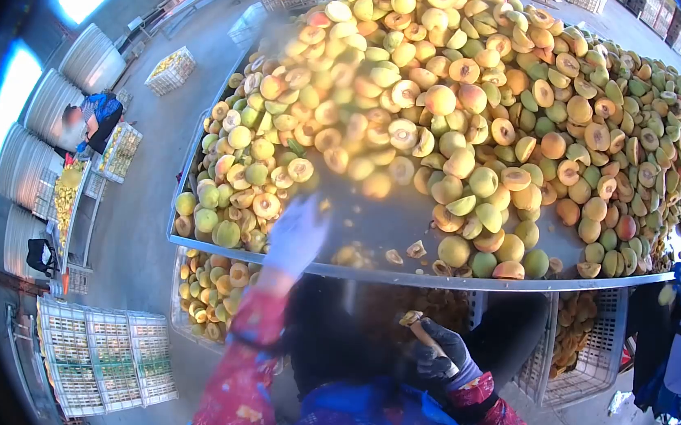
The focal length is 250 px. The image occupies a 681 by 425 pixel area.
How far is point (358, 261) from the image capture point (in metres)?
0.490

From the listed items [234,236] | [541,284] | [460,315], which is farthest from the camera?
[460,315]

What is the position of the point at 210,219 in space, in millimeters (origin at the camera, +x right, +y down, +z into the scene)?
(-325, 14, 564)

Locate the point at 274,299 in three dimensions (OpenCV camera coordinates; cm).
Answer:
(-9.7, 12.4, 33.8)

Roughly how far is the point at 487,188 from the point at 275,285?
0.400 metres

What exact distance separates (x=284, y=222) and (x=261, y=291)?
0.109 m

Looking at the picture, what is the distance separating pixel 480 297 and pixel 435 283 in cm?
21.8

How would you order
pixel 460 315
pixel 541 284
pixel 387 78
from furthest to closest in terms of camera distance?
pixel 460 315 → pixel 387 78 → pixel 541 284

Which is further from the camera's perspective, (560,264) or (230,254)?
(230,254)

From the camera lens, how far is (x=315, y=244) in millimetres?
367

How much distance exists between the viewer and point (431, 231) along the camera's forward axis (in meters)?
0.482

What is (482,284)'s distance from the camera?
0.375m

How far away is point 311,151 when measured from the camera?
0.625 m

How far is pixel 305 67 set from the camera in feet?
1.753

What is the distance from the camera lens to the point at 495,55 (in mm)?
388

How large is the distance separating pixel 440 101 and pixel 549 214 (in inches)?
13.89

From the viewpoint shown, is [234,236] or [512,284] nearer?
[512,284]

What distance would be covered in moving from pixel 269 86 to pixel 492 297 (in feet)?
2.436

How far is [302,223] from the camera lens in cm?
36.7

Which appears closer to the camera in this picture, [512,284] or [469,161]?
[512,284]

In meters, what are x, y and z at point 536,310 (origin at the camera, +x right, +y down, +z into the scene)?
(0.395, 0.199, 0.364)

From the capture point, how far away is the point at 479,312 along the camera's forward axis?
49.7cm

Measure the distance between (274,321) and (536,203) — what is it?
1.730 ft
